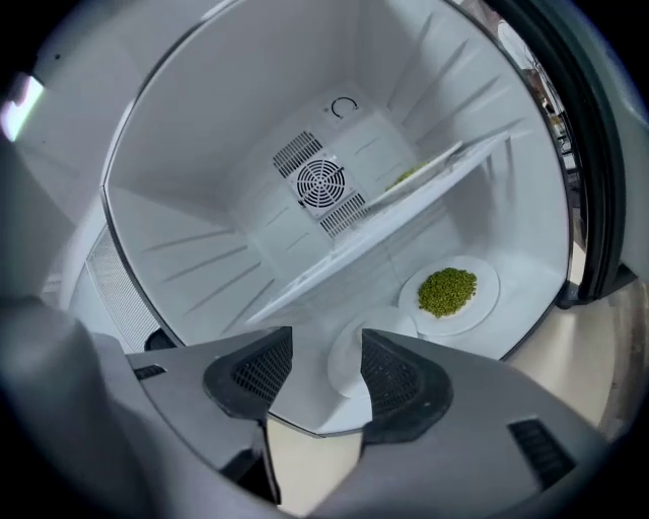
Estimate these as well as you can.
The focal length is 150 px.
Prompt: Tell me how far it is between the empty white plate at (350, 356) and the surface at (308, 299). [meters] Number only.
Response: 0.138

Prompt: How much distance separates the camera from the empty white plate at (350, 356) in meters? Number only.
Response: 0.215

Prompt: Estimate the camera's range to the surface at (332, 161). [meters] Number only.
Response: 0.234

